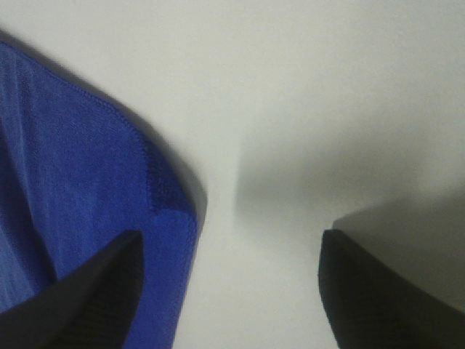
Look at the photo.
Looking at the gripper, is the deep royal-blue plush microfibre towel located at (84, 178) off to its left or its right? left
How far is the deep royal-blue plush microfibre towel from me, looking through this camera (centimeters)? 21.9
